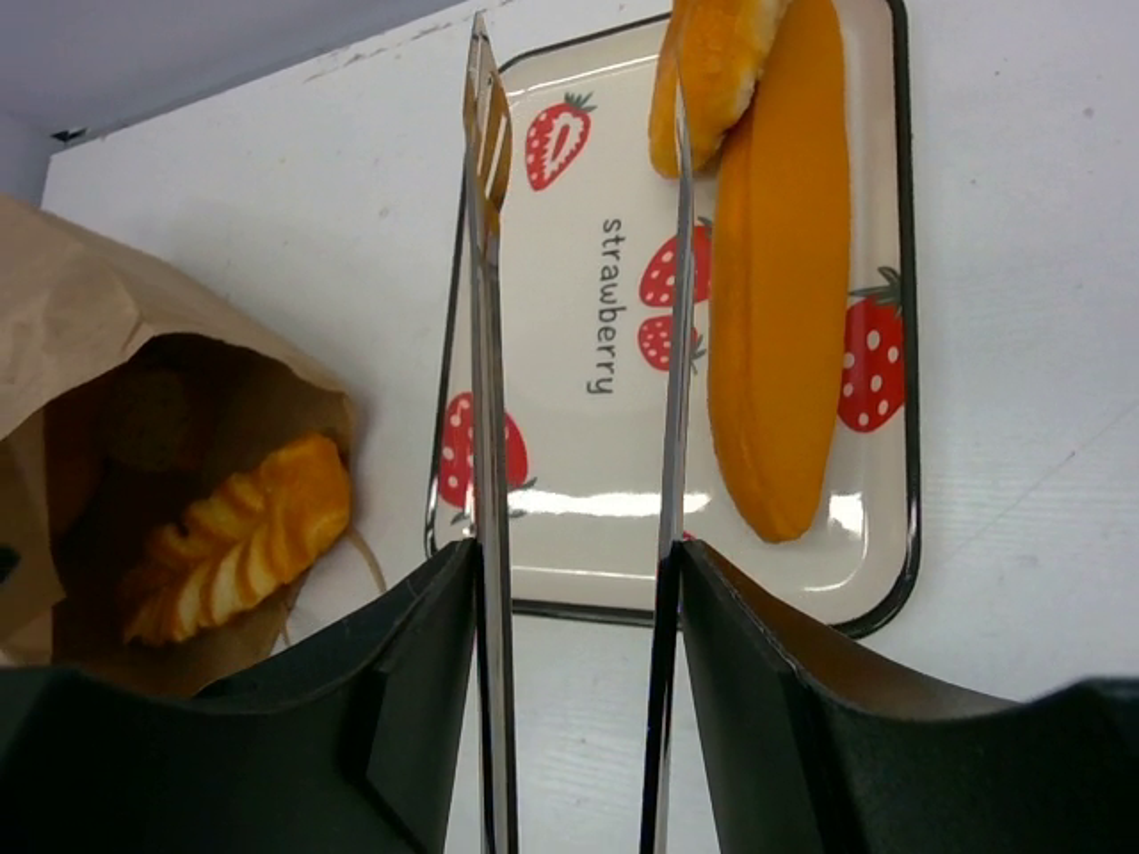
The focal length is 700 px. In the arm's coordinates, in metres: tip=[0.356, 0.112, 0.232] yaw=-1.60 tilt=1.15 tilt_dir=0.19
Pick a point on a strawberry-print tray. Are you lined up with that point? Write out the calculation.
Strawberry-print tray: pixel (588, 265)
Where the gripper would land if lowered straight down: (777, 563)
Gap right in the picture ≈ -0.099 m
Gap up in the picture ≈ 0.177 m
Picture right, in the arm's axes = (cos(yaw), sin(yaw)) = (cos(-1.60), sin(-1.60)) = (-0.029, -1.000)
Picture up, in the arm's axes = (-sin(yaw), cos(yaw)) = (1.000, -0.029)
Move = gap right * picture right + gap up * picture up = -0.099 * (-0.029, -1.000) + 0.177 * (1.000, -0.029) = (0.180, 0.094) m
New position = tip + move = (0.356, 0.112) + (0.180, 0.094) = (0.536, 0.206) m
Distance to move = sqrt(0.180^2 + 0.094^2) = 0.203 m
Lined up (within 0.02 m)? 0.203 >= 0.02, so no
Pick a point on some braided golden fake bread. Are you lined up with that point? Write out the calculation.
Braided golden fake bread: pixel (242, 541)
Where the gripper would land if lowered straight down: (777, 563)
Gap right in the picture ≈ -0.333 m
Gap up in the picture ≈ 0.018 m
Picture right, in the arm's axes = (cos(yaw), sin(yaw)) = (cos(-1.60), sin(-1.60)) = (-0.029, -1.000)
Picture up, in the arm's axes = (-sin(yaw), cos(yaw)) = (1.000, -0.029)
Move = gap right * picture right + gap up * picture up = -0.333 * (-0.029, -1.000) + 0.018 * (1.000, -0.029) = (0.028, 0.332) m
New position = tip + move = (0.356, 0.112) + (0.028, 0.332) = (0.384, 0.444) m
Distance to move = sqrt(0.028^2 + 0.332^2) = 0.333 m
Lined up (within 0.02 m)? 0.333 >= 0.02, so no
